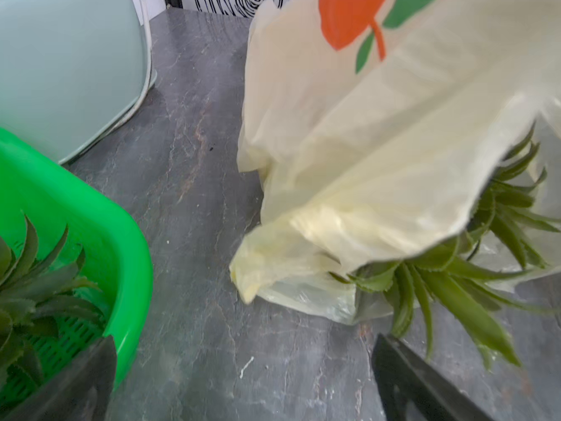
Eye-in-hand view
Query: How far does the hand need to go straight ahead to be even with the green basket at (127, 235)? Reply in plain English.
Result: Projected onto the approach axis, the distance from the fingertips to the green basket at (127, 235) comes to 7.1 cm.
Query: Tell me if the tool tip is pointed at the green basket at (127, 235) with no more than 3 cm of miss. (Y/N)
Result: N
